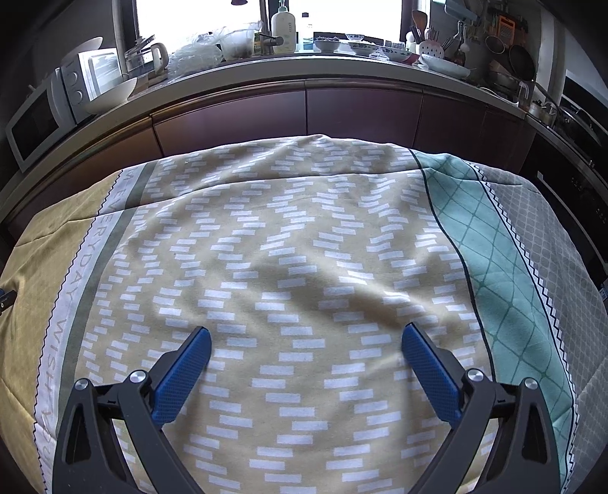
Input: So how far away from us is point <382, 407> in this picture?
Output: 3.6in
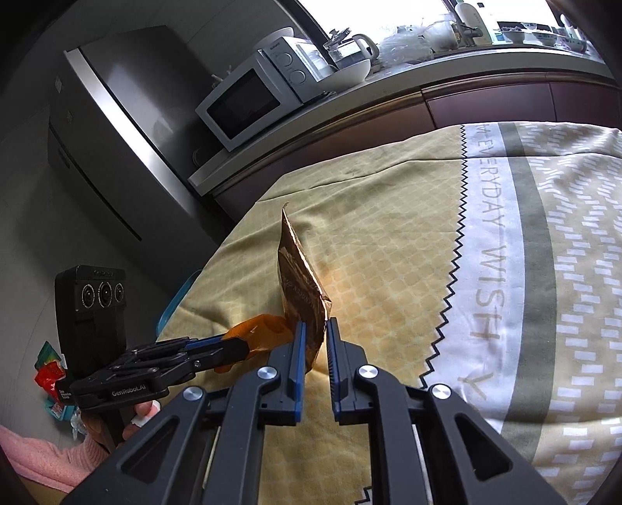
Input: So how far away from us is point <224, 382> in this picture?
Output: 7.1in
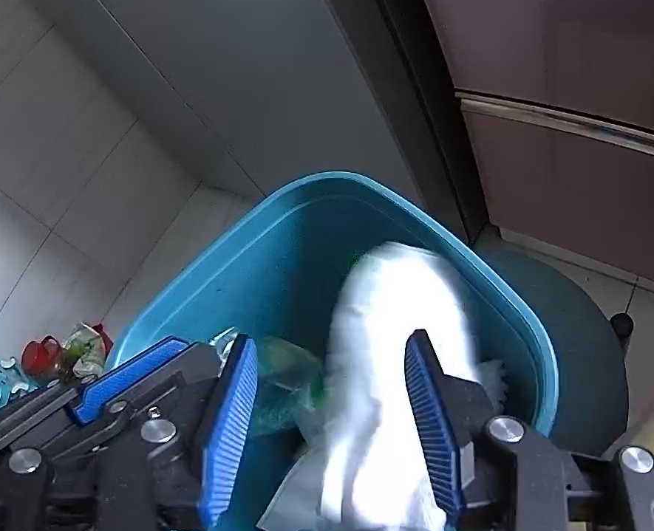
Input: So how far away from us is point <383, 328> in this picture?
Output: 7.2in
